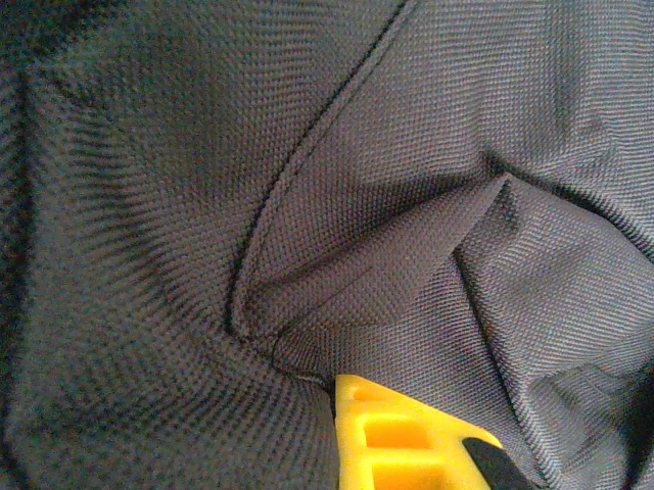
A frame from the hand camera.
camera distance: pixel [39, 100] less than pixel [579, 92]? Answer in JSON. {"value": true}
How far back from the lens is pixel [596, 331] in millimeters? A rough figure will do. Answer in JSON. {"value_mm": 108}
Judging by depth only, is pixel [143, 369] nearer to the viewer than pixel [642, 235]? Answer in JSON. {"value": true}
